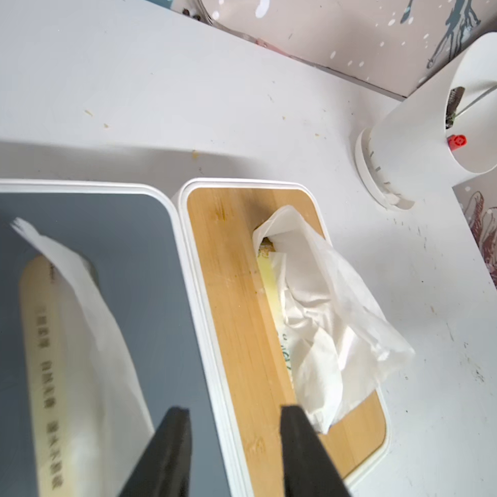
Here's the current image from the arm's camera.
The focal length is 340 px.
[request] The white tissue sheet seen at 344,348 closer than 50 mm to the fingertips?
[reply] No
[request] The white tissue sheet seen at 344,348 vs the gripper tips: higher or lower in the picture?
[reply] Higher
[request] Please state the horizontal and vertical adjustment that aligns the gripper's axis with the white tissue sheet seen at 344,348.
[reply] Right: 58 mm and down: 54 mm
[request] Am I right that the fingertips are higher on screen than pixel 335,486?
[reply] Yes
